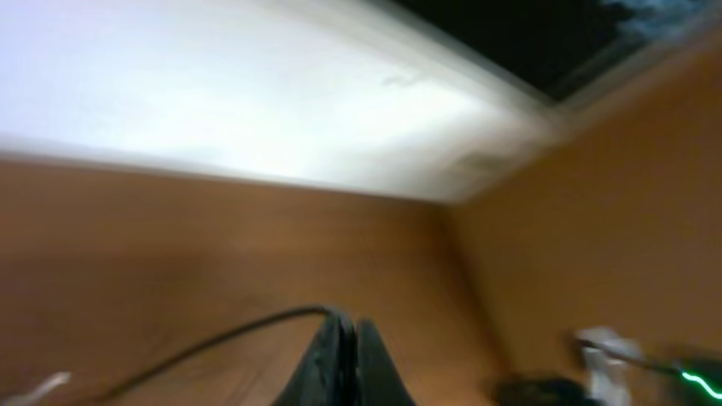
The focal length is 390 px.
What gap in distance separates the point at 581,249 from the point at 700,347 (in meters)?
0.274

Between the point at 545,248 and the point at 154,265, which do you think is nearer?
the point at 154,265

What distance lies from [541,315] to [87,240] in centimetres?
97.6

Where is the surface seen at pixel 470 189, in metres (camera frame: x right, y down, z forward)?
(0.320, -0.039, 1.145)

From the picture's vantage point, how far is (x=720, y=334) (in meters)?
0.749

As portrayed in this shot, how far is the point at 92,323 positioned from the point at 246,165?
0.356 m

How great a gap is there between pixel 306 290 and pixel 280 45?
43.8cm

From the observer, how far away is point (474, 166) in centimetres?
109.2

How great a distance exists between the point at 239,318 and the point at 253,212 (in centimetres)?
20.7

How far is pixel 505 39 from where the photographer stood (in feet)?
2.355

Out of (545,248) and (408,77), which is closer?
(408,77)

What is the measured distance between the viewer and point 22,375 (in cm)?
42.5

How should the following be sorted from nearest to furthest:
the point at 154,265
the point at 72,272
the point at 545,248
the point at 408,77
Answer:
the point at 72,272 → the point at 154,265 → the point at 408,77 → the point at 545,248

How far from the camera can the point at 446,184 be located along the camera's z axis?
1145mm

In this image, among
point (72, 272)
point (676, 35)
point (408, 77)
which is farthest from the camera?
point (676, 35)

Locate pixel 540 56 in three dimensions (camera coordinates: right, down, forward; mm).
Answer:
(367, -300, 796)

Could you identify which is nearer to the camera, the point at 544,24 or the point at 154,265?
the point at 154,265

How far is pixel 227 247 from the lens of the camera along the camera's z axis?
67.2 centimetres

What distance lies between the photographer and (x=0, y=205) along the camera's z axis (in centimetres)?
48.7

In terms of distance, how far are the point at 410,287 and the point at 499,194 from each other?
1.224ft

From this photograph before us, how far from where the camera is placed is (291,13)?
0.467 m

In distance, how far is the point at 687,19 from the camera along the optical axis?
796 mm

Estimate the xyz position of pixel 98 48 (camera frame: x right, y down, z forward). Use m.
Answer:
(-0.293, -0.172, 0.427)
